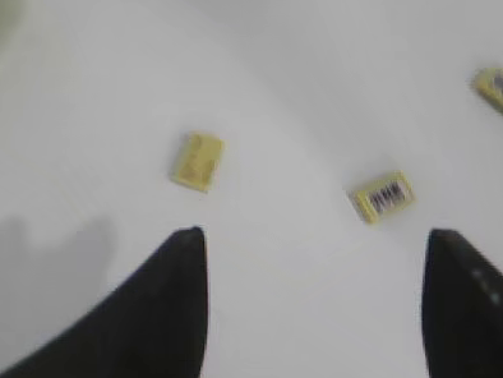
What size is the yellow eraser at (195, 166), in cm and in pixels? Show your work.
Physical size ~ 3.3 cm
Edges: (188, 187), (207, 134)
Size in pixels = sqrt((207 - 188)**2 + (187 - 134)**2) = 56 px
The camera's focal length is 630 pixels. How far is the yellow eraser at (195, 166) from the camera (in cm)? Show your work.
Distance from the camera = focal length * physical size / size in pixels = 630 * 3.3 / 56 = 37.1 cm
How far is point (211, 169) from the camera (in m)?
0.370
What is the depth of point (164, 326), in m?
0.089
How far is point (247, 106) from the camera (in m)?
0.398
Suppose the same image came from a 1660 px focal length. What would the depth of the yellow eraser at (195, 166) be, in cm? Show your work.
Distance from the camera = focal length * physical size / size in pixels = 1660 * 3.3 / 56 = 97.8 cm
